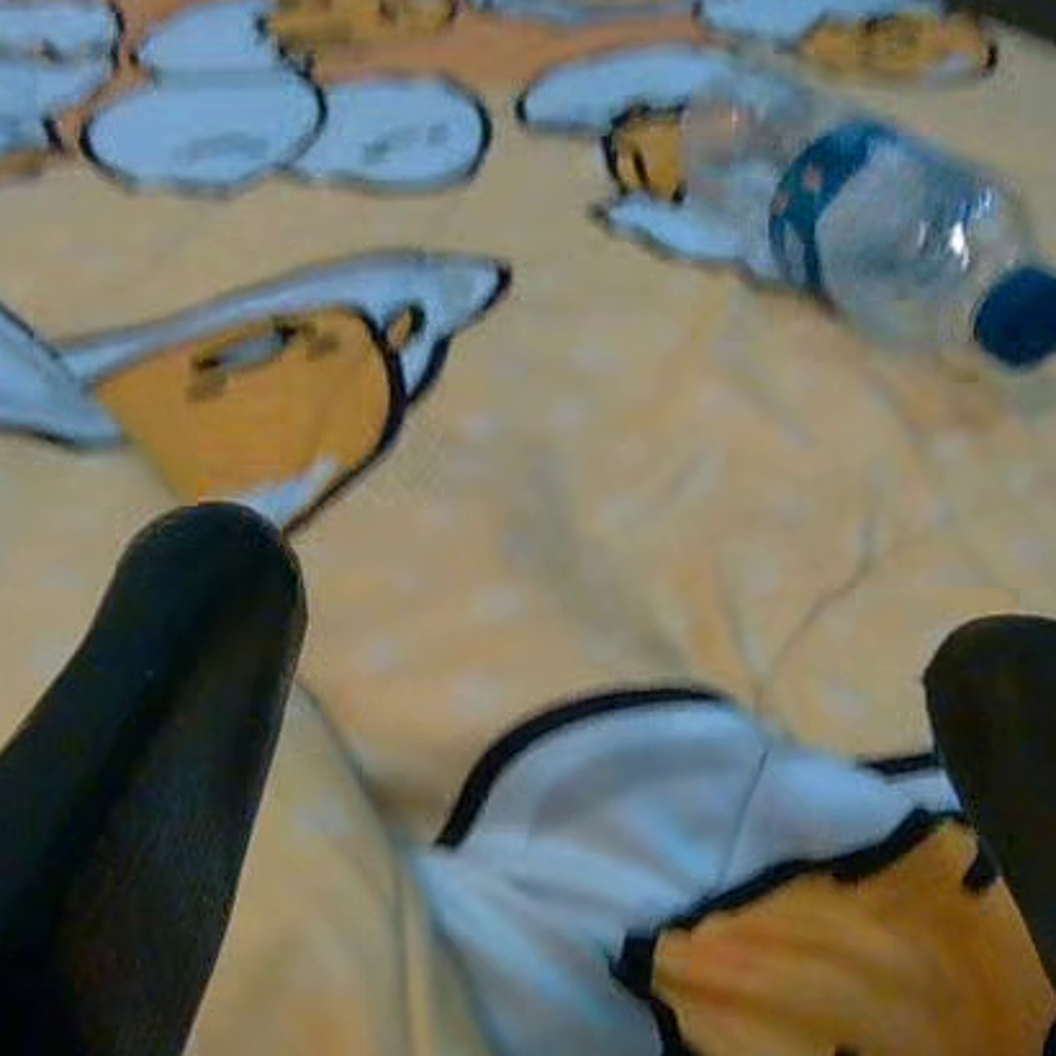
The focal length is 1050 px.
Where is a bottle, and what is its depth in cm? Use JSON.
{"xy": [849, 211], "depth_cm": 36.5}
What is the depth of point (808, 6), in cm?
63.8
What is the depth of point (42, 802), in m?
0.062
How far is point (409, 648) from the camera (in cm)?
25.1
